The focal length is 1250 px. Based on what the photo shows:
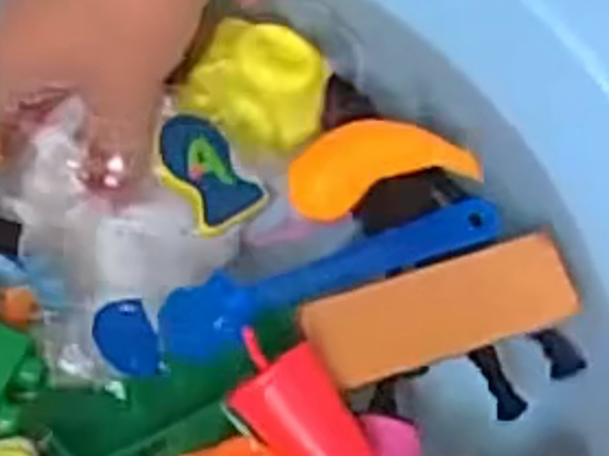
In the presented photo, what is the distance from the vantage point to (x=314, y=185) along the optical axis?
41.6 cm

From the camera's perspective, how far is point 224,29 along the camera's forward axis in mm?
451

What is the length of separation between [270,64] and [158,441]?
133mm

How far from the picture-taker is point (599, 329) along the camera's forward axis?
0.42 meters

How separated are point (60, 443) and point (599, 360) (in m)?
0.17

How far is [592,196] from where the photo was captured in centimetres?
42.4

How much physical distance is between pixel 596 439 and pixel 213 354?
0.12 m

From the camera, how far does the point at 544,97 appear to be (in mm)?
428

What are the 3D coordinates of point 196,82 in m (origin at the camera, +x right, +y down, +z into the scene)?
(-0.037, -0.050, 0.424)

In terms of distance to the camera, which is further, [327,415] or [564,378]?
[564,378]

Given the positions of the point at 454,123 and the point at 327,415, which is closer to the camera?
the point at 327,415

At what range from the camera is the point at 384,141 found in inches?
16.61

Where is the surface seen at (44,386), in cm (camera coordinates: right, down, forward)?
(-8.1, 5.0, 38.6)

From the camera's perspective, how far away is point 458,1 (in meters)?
0.44

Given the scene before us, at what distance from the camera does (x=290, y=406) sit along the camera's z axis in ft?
1.24

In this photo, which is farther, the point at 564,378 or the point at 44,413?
the point at 564,378

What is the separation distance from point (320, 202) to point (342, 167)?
14 millimetres

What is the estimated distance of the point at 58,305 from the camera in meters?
0.39

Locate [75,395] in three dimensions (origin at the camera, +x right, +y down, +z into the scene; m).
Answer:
(-0.071, 0.052, 0.388)

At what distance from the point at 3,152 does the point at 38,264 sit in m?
0.04

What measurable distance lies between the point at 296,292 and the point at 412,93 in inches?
3.81
